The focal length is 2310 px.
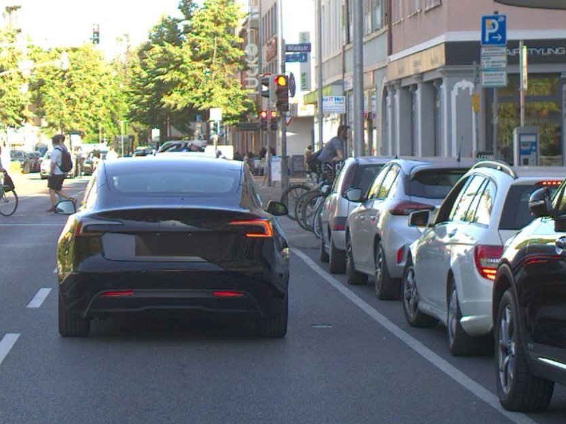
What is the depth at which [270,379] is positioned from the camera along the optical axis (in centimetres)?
1559

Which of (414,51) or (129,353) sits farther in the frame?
(414,51)

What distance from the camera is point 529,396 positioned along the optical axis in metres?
13.4

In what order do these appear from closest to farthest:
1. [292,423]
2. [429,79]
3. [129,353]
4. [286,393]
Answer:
[292,423]
[286,393]
[129,353]
[429,79]

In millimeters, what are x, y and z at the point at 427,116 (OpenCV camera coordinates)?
(3932, -2579, 63084)

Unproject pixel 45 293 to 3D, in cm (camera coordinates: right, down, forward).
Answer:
(-250, 85, 2423)

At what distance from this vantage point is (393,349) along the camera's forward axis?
18.0m

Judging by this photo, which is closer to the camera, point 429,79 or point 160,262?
point 160,262

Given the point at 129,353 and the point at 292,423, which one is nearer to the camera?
the point at 292,423

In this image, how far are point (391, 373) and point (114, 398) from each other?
2642 mm

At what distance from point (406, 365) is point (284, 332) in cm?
165

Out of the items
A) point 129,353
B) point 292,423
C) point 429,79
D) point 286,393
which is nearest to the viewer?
point 292,423

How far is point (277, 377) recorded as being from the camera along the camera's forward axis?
51.7 feet

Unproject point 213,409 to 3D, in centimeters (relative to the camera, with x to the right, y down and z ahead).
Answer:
(-41, 117, 1372)

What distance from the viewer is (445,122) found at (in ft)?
191

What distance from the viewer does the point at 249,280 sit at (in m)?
17.5

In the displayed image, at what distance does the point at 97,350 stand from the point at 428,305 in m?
3.59

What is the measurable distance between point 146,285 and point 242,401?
3505 mm

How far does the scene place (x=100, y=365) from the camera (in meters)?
16.4

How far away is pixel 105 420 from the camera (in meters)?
13.2

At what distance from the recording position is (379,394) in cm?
1474

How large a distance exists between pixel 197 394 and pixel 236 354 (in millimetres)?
3023

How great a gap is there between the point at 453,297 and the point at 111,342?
8.96ft
